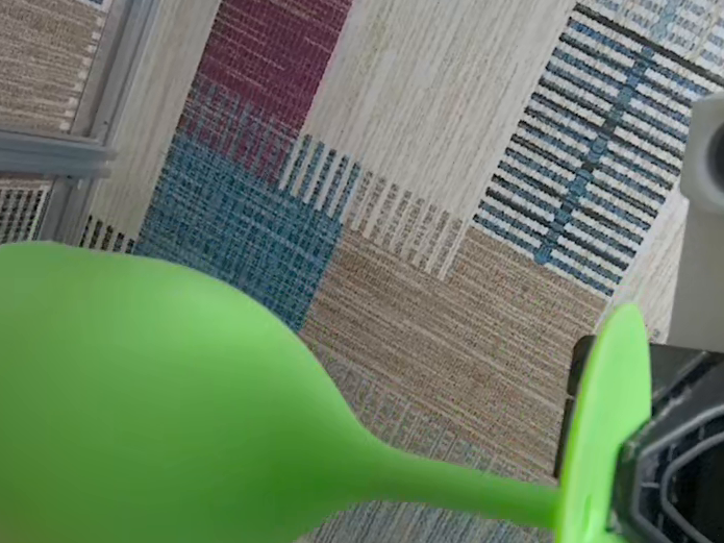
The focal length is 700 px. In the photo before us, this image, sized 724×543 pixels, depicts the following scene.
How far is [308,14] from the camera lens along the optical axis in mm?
756

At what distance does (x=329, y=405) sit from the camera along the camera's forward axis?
0.535 ft

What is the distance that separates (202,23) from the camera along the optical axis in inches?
31.08

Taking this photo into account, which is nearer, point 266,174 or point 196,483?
point 196,483

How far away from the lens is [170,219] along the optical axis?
2.695 ft

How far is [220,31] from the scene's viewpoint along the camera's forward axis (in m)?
0.78

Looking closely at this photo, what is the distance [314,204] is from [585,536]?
2.175 ft

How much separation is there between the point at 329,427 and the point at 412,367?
60.8cm

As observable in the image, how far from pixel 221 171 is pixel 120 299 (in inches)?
25.38

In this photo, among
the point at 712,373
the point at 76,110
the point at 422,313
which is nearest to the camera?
the point at 712,373

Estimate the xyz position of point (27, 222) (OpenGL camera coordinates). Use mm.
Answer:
(-368, 45, -816)

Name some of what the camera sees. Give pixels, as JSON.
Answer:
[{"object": "green wine glass", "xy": [97, 416]}]

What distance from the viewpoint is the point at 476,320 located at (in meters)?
0.74

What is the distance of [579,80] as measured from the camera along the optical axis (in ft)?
2.25

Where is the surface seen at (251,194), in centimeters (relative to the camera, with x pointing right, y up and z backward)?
(-11.9, 7.4, -79.1)

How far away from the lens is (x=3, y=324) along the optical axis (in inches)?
6.55

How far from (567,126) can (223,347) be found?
0.60 m

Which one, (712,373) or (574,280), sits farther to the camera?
(574,280)
